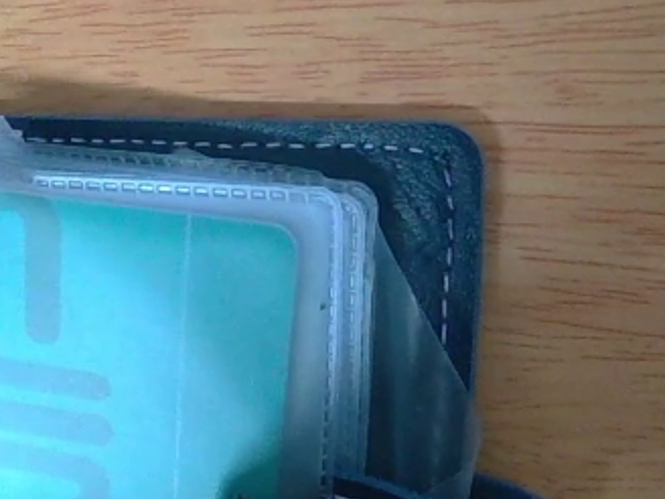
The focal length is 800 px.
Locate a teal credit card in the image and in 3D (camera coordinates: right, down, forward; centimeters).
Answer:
(98, 394), at (-2.9, 1.8, 9.7)

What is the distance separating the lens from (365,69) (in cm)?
8.8

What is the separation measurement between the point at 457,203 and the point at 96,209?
4.1cm

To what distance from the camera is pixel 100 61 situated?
100 millimetres

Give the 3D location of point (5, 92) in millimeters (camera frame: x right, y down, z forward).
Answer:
(-45, -22, 107)

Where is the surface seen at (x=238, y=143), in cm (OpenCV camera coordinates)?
(-1.1, -1.2, 9.3)

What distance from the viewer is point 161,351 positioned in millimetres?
93

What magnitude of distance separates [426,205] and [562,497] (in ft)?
0.120

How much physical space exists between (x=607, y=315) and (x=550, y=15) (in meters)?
0.031

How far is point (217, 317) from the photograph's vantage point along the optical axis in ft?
0.294

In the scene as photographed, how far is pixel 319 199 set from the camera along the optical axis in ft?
0.275

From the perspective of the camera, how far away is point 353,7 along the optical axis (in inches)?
3.42

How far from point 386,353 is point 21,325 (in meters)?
0.047

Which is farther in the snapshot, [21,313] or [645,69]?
[21,313]

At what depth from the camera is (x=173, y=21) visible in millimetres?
95

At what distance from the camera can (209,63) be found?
0.095m
